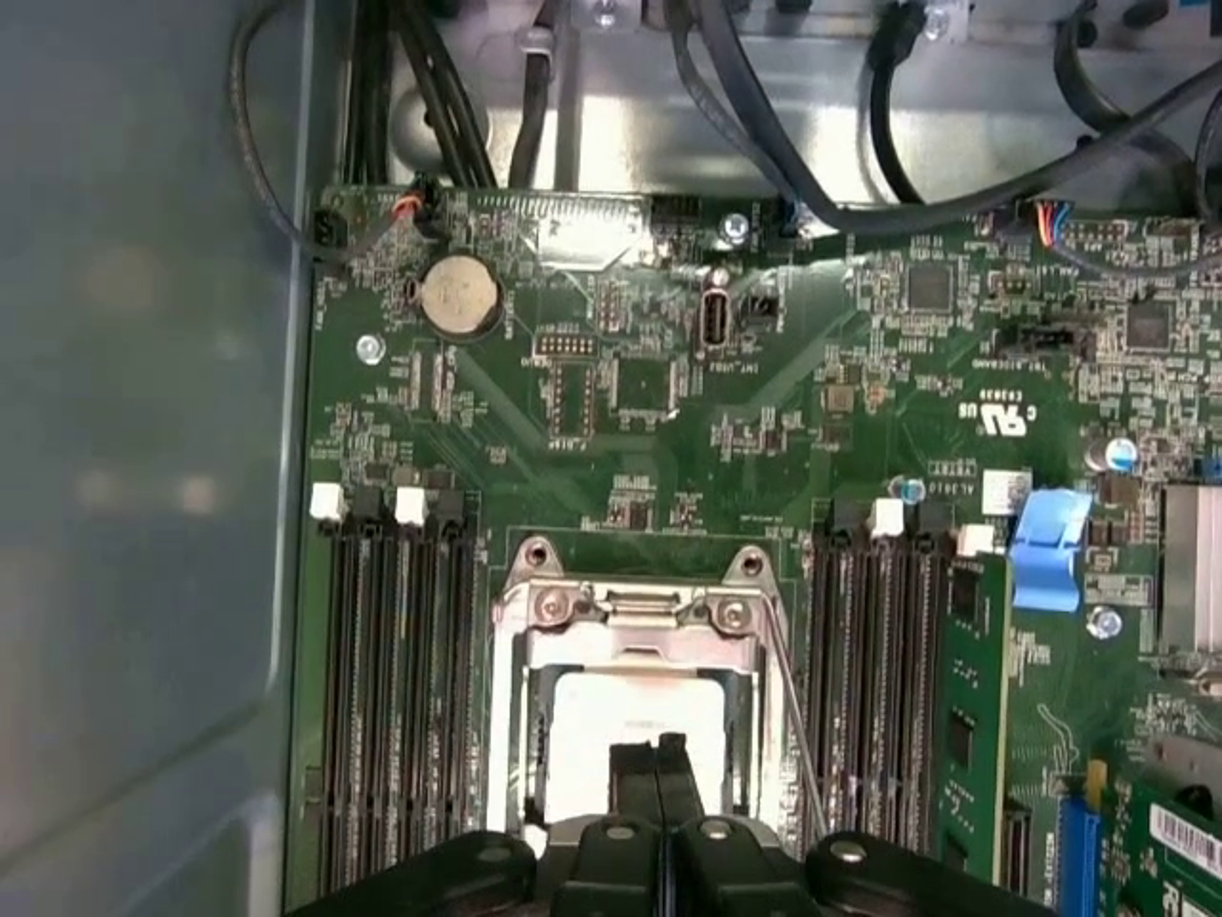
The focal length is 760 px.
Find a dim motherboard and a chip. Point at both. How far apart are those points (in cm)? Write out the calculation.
Dim motherboard: pixel (621, 430), depth ~ 19.8 cm
Chip: pixel (927, 277), depth ~ 19.8 cm
Difference across the image ~ 9.0 cm
Depth difference = 19.8 - 19.8 = 0.0 cm
Straight-line distance = sqrt(difference across the image**2 + depth difference**2) = sqrt(9.0**2 + 0.0**2) = 9.0 cm
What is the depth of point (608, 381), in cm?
19.9
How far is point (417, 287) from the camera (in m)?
0.195
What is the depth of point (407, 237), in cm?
20.1
